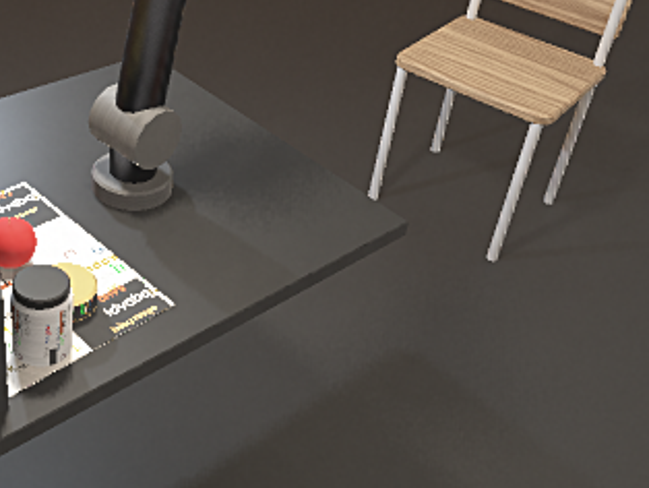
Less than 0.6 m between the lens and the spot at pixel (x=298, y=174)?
No.
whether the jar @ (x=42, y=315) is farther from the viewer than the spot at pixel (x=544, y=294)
No.
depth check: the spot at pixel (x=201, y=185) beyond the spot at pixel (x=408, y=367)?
No.
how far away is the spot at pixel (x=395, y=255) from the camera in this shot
2.56 m.
